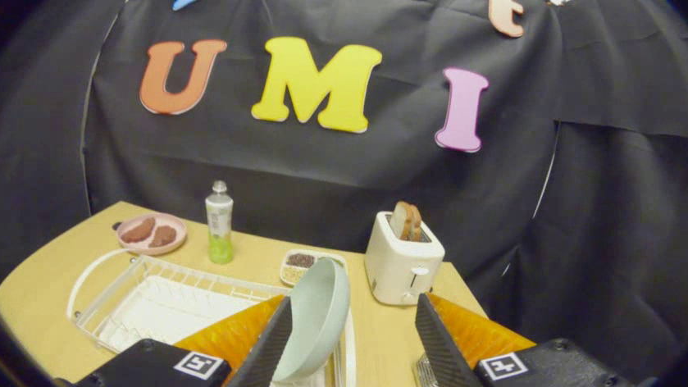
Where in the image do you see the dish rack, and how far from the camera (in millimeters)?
(155,297), 365 millimeters

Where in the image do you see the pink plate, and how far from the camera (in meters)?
[151, 233], 0.575 meters

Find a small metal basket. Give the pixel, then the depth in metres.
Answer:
(427, 377), 0.281 metres

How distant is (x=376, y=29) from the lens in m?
0.682

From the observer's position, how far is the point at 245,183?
2.561 feet

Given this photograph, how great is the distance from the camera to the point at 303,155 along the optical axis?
77.7 cm

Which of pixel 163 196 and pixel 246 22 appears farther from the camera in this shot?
pixel 163 196

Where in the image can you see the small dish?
[301, 264]

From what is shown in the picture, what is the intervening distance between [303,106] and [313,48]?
222 mm

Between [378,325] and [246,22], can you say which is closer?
[378,325]

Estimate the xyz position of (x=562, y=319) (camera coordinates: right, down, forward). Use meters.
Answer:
(0.678, 0.458, 0.510)

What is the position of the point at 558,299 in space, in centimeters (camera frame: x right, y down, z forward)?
(68.4, 39.4, 56.2)

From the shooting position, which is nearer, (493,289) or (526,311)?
(526,311)

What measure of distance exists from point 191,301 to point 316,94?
2.264 ft

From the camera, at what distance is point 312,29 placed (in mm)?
672

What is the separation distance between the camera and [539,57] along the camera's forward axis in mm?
680

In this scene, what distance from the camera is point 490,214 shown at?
2.746ft

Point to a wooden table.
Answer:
(67, 277)

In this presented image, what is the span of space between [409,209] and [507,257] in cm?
64.4

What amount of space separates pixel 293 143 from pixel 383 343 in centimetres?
64.4

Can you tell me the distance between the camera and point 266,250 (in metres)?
0.684

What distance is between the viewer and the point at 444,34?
0.684m

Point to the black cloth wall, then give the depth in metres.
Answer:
(335,174), 0.793 metres
